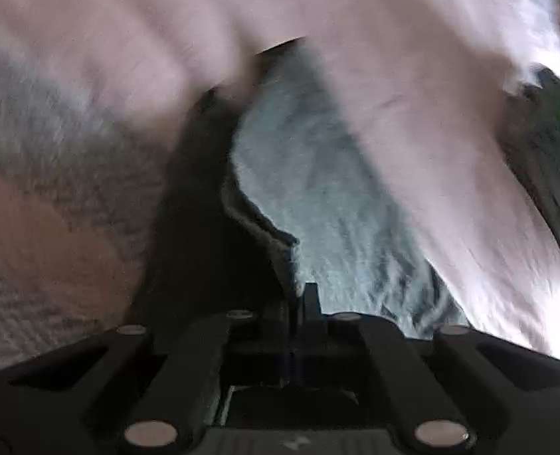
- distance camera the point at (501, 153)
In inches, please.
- 24.4 in.
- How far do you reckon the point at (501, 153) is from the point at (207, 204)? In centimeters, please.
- 51.0 cm.
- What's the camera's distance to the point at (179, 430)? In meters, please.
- 0.065 m.
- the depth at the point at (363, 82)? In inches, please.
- 16.5 in.
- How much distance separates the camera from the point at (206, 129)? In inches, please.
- 10.3 in.
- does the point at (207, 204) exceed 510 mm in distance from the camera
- No.
